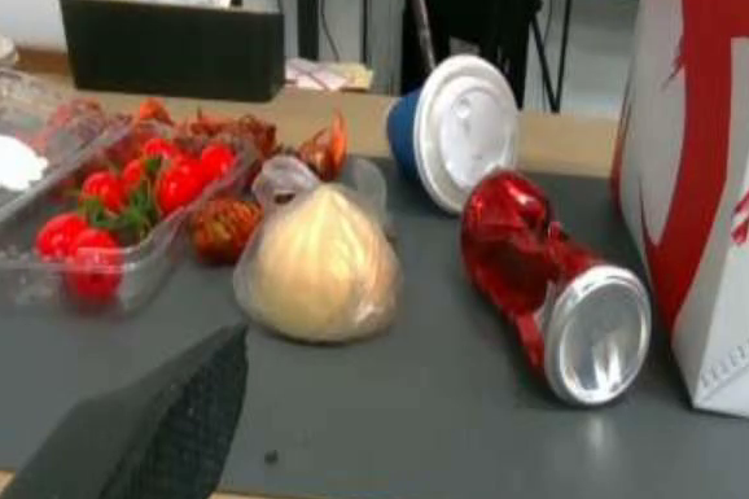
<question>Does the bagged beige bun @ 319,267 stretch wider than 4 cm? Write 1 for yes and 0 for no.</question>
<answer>1</answer>
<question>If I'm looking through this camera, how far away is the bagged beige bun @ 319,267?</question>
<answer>Depth: 32.5 cm.</answer>
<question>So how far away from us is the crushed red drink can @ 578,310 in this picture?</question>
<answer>28.5 cm, roughly.</answer>
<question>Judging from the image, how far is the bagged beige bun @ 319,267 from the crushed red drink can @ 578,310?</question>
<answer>Just about 13.3 cm.</answer>
